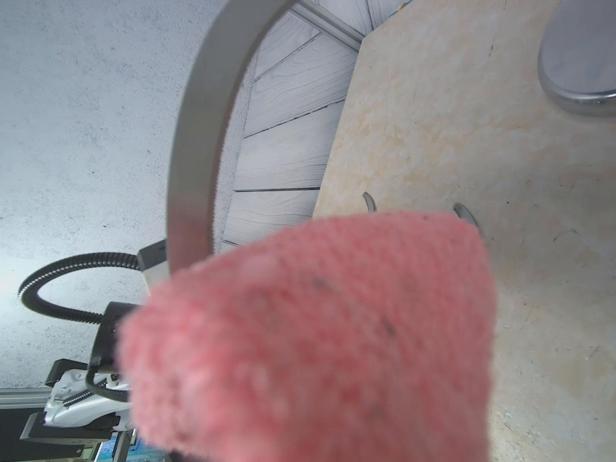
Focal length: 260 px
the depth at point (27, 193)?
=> About 0.531 m
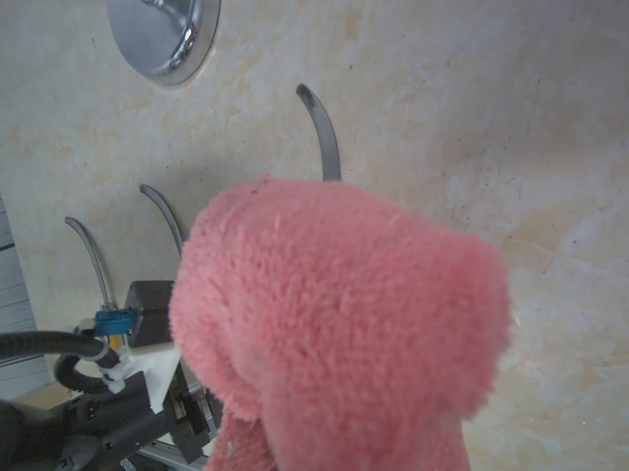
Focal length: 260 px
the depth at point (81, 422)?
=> About 0.195 m
